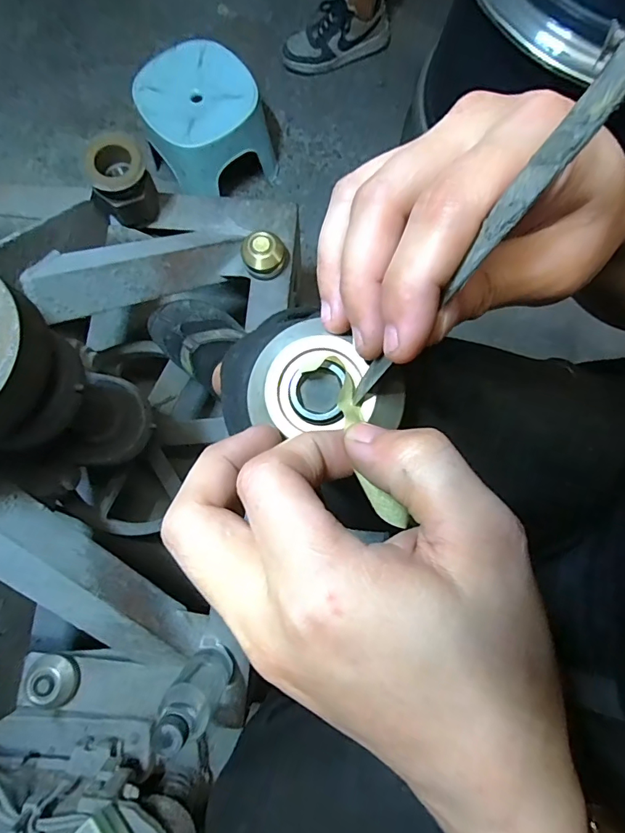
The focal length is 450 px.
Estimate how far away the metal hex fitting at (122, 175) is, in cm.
66.3
